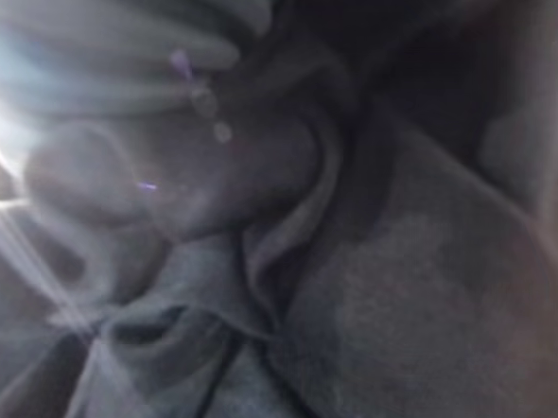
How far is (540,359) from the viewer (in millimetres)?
63

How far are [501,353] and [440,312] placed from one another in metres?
0.015

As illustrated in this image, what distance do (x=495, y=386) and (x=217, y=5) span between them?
0.326 ft

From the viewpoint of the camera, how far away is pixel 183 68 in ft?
0.209

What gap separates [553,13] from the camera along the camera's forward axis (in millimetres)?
70

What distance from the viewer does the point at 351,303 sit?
0.070 m

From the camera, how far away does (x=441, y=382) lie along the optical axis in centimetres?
6.5

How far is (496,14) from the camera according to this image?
73 mm

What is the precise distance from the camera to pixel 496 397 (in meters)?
0.064

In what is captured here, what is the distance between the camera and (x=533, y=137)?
0.243 ft

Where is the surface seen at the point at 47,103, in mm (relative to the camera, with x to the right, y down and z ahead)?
(-49, -22, 63)

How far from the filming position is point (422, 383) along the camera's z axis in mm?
65

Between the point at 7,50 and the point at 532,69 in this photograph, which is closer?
the point at 7,50

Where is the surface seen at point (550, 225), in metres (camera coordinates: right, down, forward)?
(0.068, 0.004, 0.077)

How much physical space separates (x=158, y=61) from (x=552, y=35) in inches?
3.49

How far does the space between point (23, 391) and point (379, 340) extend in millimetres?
83

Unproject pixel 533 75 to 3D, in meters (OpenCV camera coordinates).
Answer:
(0.060, -0.032, 0.074)
